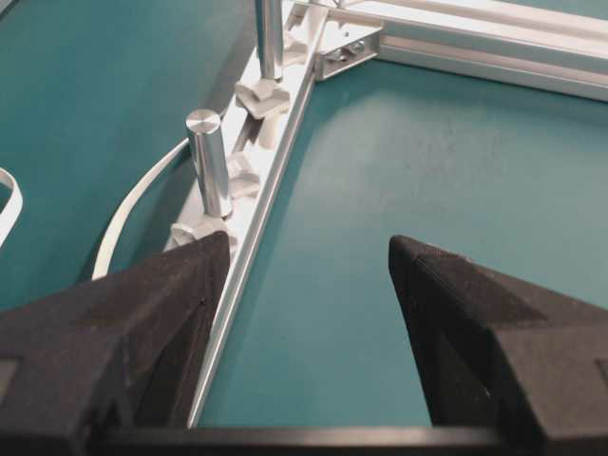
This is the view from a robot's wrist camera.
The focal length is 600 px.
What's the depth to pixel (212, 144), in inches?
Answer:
8.2 in
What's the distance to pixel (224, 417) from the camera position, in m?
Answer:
0.229 m
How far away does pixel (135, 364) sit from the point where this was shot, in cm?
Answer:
9.1 cm
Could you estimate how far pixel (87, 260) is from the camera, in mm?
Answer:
265 mm
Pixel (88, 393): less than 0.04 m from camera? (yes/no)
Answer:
no
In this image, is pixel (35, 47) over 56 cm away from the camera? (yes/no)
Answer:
no
